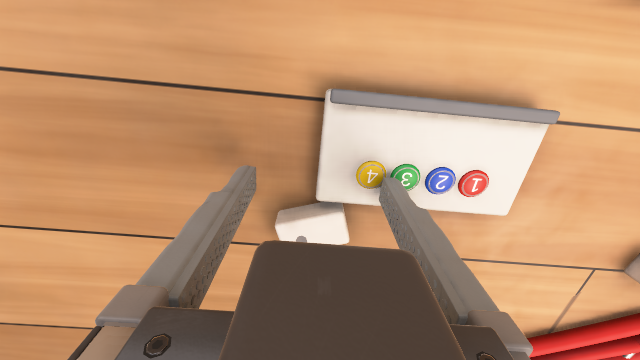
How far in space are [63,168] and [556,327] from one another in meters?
0.454

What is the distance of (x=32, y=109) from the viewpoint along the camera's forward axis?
16.8 centimetres

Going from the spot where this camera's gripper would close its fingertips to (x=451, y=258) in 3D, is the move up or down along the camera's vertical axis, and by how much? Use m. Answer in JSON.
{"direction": "down", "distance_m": 0.028}

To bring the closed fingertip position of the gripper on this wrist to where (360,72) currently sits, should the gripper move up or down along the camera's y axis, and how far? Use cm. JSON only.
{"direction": "up", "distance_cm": 6.8}

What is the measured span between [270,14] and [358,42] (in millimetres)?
52

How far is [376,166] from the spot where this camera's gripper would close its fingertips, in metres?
0.039

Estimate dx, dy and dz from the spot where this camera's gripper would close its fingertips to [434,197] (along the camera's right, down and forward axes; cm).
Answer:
(8.0, 1.0, 1.1)

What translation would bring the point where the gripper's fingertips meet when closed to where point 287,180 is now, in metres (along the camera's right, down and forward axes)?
(-0.023, -0.002, 0.021)

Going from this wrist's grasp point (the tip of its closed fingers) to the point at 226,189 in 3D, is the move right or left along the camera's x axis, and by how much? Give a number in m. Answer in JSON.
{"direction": "left", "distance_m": 0.047}

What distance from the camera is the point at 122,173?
0.613 ft

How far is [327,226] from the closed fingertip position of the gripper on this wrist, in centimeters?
3.3

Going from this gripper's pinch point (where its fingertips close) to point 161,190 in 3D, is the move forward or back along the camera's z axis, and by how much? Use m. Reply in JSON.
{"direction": "forward", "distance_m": 0.024}

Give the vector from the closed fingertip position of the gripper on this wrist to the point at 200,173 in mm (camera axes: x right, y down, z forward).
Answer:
(-86, -7, 18)

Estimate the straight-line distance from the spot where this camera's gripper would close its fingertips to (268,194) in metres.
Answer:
0.047

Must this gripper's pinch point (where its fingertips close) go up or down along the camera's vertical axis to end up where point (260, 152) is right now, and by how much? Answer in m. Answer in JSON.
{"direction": "up", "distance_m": 0.021}

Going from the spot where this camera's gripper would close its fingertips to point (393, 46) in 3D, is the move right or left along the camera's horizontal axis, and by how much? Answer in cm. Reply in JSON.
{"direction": "right", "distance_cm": 4.4}

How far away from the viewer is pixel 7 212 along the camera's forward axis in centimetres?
20.0

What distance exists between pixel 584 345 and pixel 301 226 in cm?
30.0

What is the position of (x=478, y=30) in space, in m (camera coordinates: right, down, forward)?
(0.092, -0.086, 0.150)

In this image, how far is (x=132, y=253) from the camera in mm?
218
